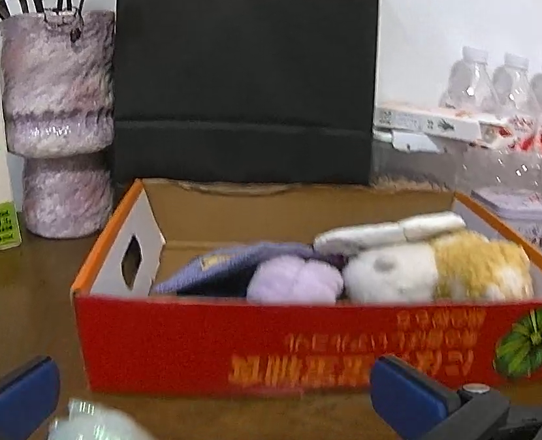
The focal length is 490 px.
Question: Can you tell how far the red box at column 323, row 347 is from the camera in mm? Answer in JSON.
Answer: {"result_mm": 269}

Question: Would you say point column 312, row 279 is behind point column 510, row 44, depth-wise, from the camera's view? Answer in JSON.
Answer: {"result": false}

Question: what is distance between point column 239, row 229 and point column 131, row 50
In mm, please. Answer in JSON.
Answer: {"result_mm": 206}

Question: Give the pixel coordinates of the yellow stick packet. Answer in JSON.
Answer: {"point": null}

